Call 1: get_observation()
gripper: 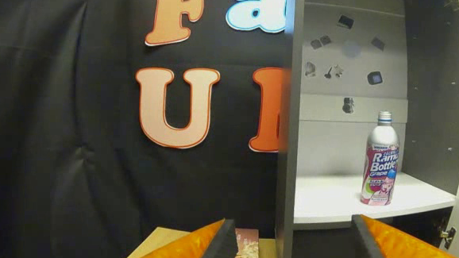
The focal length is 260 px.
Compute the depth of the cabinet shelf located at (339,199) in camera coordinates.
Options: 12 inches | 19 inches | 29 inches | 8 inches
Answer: 19 inches
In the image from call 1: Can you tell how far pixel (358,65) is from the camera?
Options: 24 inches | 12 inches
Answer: 24 inches
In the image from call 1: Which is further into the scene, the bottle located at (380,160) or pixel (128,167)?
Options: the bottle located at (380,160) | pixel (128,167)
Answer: pixel (128,167)
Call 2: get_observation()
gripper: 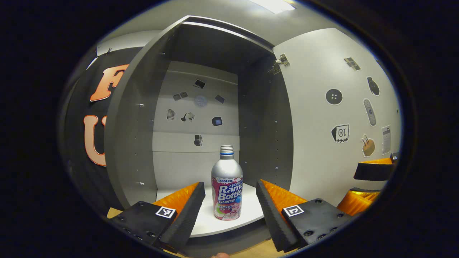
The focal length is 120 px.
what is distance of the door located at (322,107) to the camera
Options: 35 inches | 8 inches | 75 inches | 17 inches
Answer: 8 inches
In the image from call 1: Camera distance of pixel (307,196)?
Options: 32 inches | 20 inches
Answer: 20 inches
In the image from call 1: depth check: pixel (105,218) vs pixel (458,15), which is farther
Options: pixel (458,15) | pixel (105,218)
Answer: pixel (105,218)
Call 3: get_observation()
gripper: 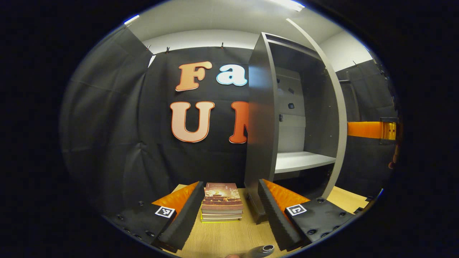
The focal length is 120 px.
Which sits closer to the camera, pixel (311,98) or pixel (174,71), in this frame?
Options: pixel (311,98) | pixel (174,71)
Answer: pixel (311,98)
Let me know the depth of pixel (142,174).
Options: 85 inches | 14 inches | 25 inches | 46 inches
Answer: 14 inches
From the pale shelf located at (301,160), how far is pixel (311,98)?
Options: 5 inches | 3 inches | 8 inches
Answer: 8 inches
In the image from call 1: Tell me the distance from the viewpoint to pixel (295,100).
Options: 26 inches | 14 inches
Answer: 14 inches
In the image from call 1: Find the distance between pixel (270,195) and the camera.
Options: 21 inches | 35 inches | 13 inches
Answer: 35 inches
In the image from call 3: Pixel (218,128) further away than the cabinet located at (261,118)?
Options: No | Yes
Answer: Yes
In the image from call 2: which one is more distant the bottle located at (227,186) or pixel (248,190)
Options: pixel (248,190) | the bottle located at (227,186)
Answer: pixel (248,190)
